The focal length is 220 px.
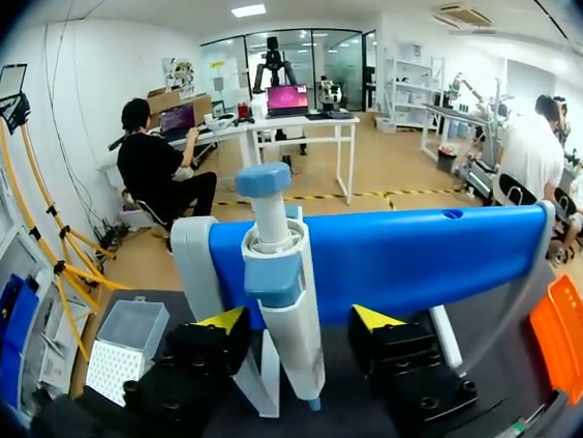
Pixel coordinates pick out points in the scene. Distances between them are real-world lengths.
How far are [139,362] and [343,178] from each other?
2.273 meters

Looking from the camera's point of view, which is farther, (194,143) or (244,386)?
(194,143)

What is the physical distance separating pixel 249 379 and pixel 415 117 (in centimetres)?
471.8

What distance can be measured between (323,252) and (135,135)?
4.629ft

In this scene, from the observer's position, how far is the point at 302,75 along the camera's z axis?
178.00 inches

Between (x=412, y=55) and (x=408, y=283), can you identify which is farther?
(x=412, y=55)

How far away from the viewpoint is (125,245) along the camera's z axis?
1.670 meters

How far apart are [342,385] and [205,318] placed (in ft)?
0.810

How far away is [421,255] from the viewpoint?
0.336 ft

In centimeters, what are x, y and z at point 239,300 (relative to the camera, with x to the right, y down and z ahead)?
(-2.9, 4.5, 11.3)

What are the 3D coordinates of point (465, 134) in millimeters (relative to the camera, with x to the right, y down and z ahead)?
(3756, -1893, 3388)

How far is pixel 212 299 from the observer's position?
0.346 ft

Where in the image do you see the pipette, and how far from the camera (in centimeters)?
[275, 276], 6.9 centimeters

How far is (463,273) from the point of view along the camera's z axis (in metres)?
0.107

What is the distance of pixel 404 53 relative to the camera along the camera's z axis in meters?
2.872

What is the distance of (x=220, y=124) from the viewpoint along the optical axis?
1400 millimetres

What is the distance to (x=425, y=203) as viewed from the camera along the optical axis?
180.0 centimetres

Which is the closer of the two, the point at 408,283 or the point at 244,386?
the point at 408,283
